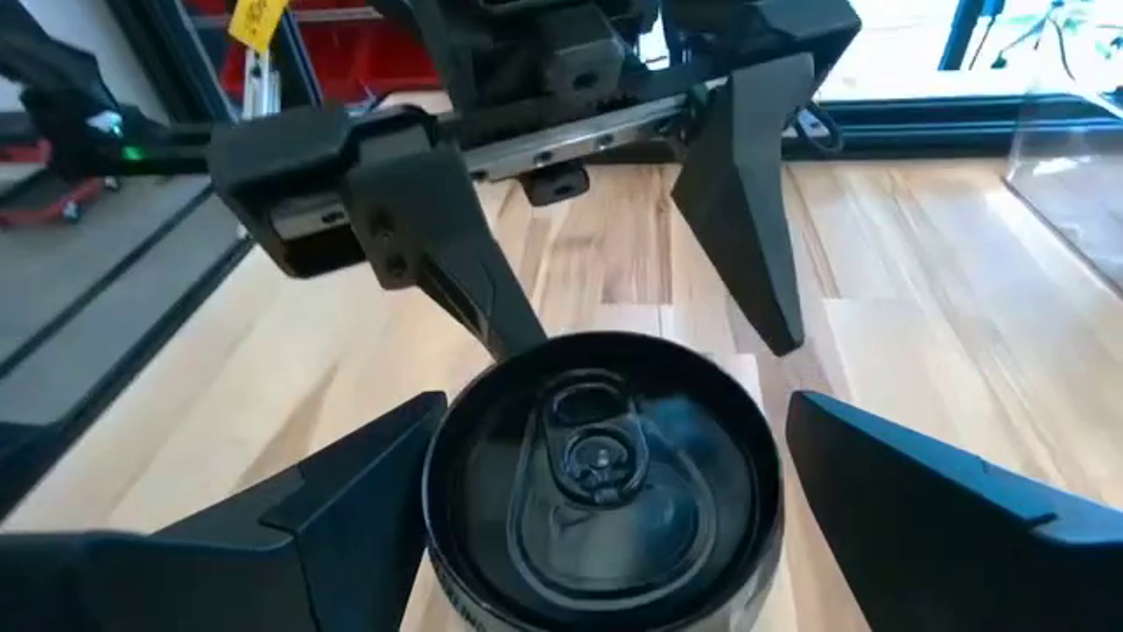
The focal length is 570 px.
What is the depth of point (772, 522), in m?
0.091
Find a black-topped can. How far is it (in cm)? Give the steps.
Position in the image: (602, 492)
Edges: (425, 481), (779, 481)
Size in pixels = 779 - 425 = 354 px
True size ≈ 5.9 cm
Depth = focal length * true size / size in pixels = 570 * 5.9 / 354 = 9.5 cm
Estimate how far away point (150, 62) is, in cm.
227.2
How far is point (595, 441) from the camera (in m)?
0.103
